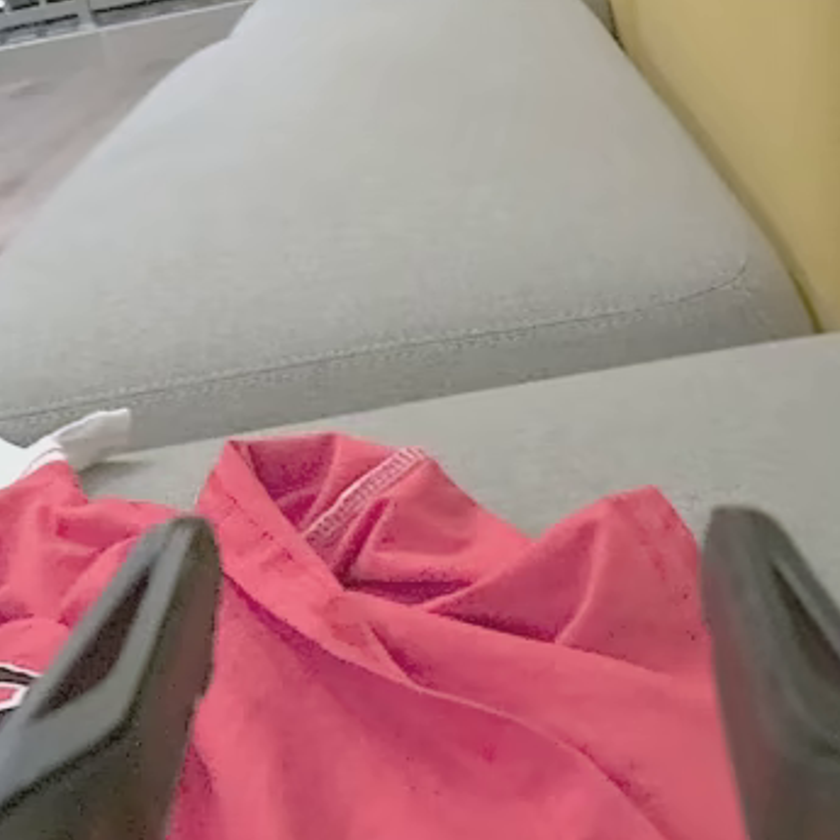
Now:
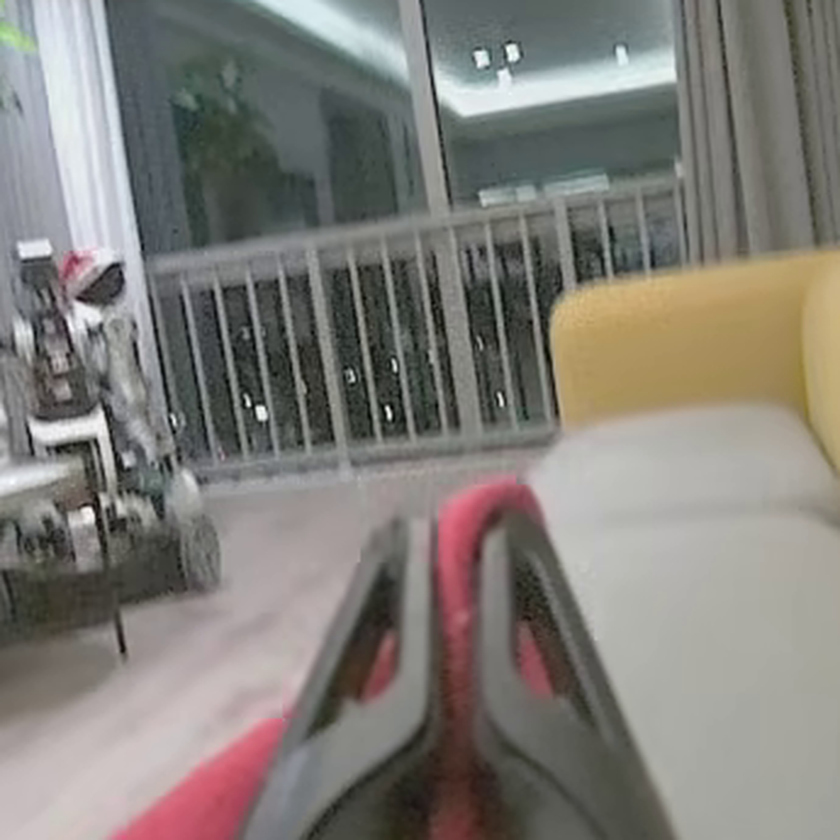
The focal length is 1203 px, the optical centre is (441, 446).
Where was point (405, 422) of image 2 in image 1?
out of view
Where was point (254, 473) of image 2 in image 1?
out of view
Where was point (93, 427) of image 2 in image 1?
out of view
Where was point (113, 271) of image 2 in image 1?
out of view
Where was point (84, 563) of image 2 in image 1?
out of view
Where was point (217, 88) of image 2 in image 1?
out of view
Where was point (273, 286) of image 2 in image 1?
out of view
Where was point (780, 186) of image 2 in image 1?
out of view
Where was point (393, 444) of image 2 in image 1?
out of view
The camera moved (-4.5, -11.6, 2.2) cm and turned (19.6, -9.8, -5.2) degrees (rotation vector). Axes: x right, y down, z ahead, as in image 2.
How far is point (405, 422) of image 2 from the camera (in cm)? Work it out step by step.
Match in image 1: out of view, so can't triangulate
Depth ~ 433.5 cm
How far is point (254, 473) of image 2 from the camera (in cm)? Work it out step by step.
Match in image 1: out of view, so can't triangulate
Depth ~ 451.0 cm
